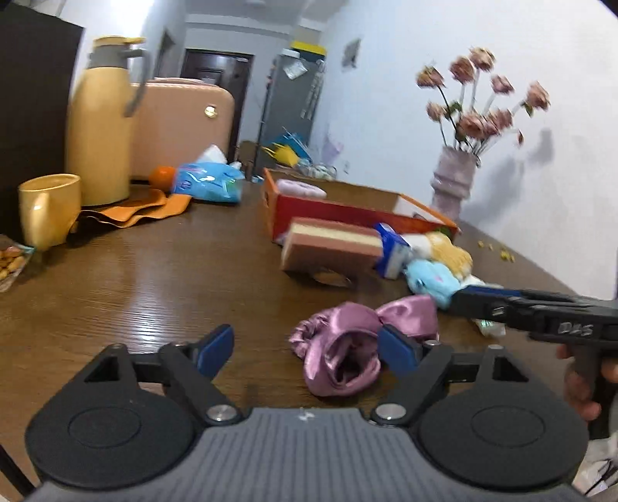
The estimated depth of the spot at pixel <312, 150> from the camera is 297 centimetres.
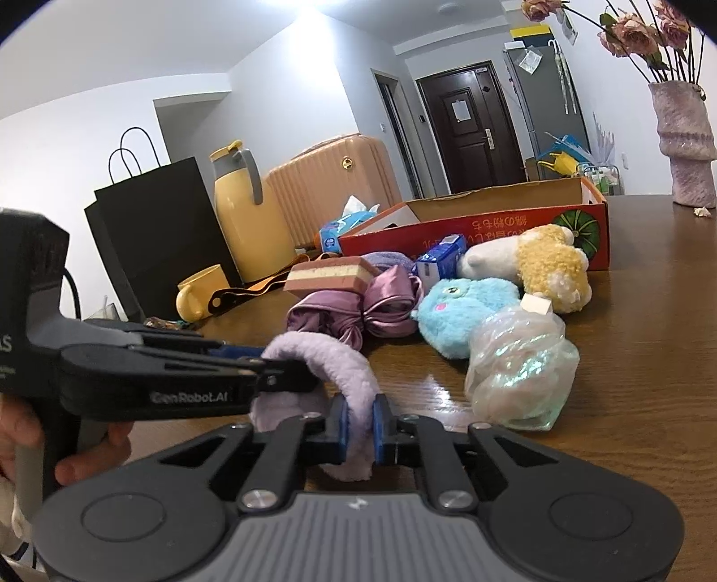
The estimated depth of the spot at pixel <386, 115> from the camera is 318 centimetres.
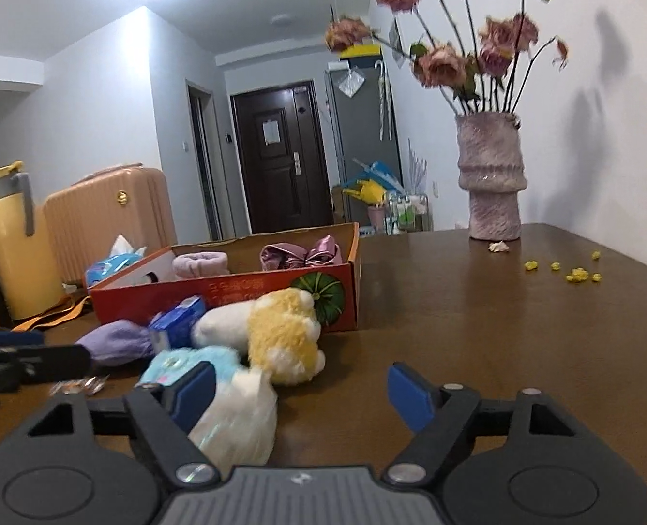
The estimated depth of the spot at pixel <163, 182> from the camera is 76 centimetres.
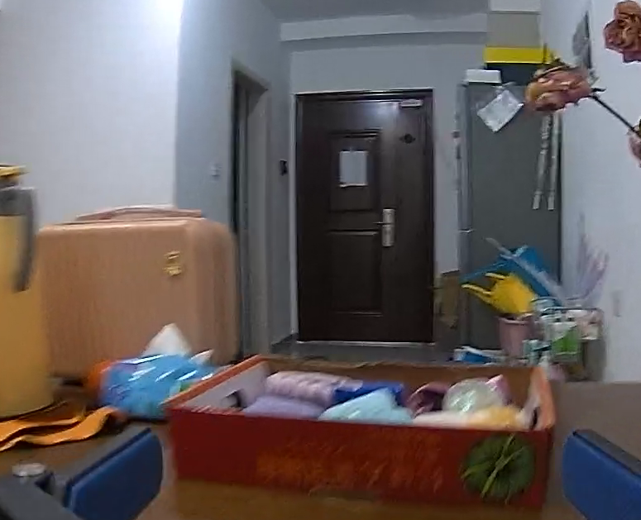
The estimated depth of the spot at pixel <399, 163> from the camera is 511 centimetres.
